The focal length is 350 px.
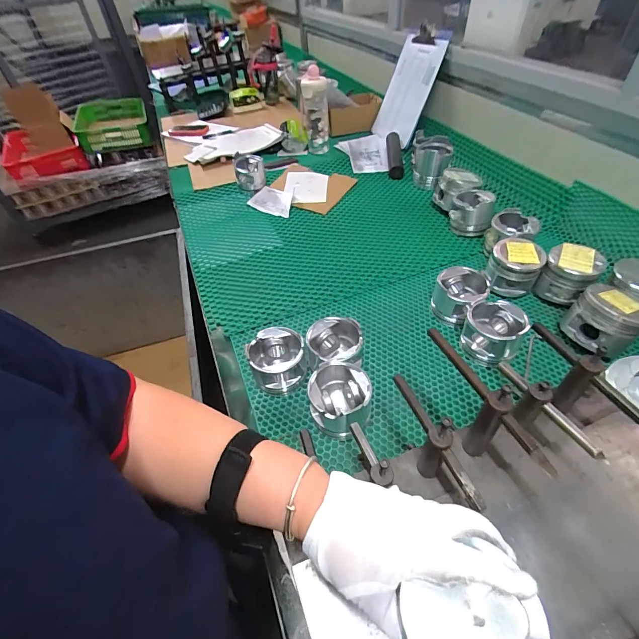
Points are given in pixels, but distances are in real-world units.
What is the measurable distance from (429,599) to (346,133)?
1532 millimetres

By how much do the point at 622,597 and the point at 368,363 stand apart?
41.8cm

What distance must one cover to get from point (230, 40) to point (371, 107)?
1137 mm

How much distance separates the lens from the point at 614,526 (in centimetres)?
33.7

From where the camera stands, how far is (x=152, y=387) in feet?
1.113

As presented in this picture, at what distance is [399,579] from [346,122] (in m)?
1.496

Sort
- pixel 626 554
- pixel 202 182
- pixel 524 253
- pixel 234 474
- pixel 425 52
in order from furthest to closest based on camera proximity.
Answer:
pixel 202 182
pixel 425 52
pixel 524 253
pixel 626 554
pixel 234 474

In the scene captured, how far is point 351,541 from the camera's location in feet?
0.835

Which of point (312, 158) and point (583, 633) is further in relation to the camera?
point (312, 158)

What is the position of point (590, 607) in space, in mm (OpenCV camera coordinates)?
(232, 246, 298)

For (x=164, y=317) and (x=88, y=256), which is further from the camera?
(x=164, y=317)

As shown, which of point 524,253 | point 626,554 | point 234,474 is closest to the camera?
point 234,474

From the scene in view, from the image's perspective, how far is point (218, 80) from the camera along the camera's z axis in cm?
207.1

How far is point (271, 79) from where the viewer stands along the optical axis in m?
1.745

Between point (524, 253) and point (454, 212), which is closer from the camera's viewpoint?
point (524, 253)

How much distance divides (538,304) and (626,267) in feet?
0.508

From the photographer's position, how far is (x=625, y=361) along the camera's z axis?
49.4cm

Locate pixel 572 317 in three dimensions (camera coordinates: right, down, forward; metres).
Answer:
(0.451, -0.004, 0.623)

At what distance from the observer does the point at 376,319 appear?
735mm

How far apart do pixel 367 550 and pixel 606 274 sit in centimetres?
68.3

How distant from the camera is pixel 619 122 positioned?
2.464 feet

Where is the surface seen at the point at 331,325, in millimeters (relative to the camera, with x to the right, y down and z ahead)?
(21, 11, 624)

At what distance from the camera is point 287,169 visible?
1201 mm
